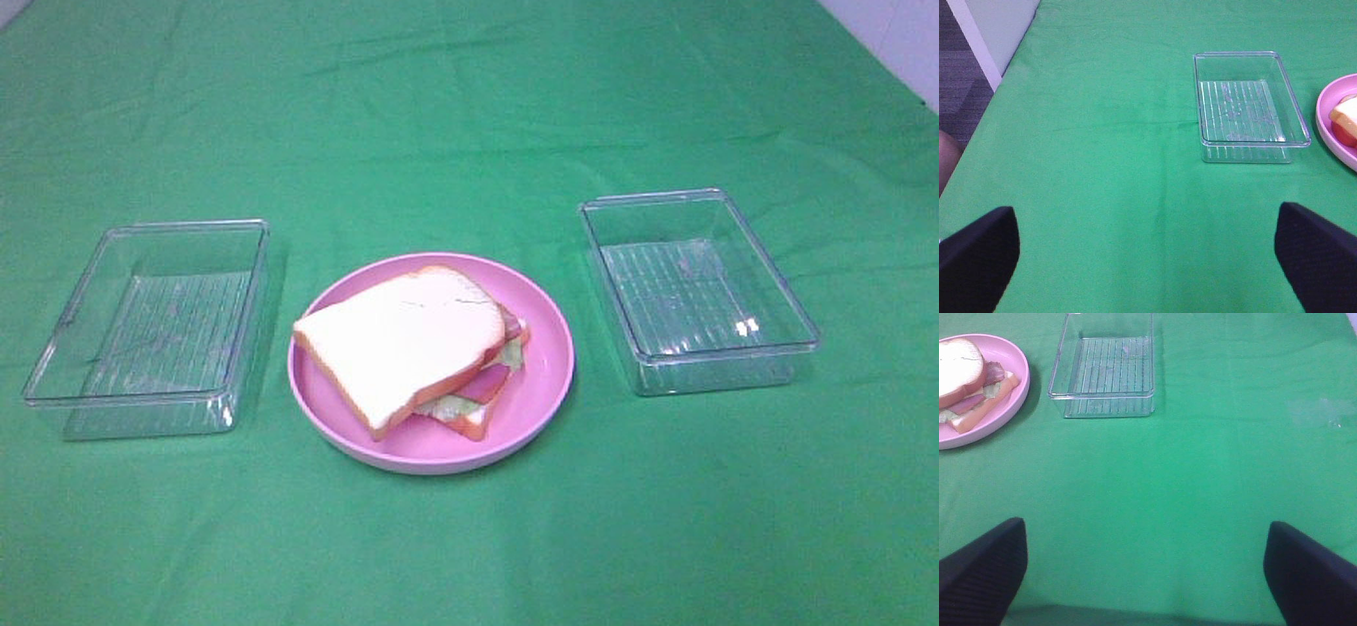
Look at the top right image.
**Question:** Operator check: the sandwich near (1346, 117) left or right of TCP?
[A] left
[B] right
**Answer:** [B] right

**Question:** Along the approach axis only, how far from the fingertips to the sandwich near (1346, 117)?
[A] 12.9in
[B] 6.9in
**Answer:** [A] 12.9in

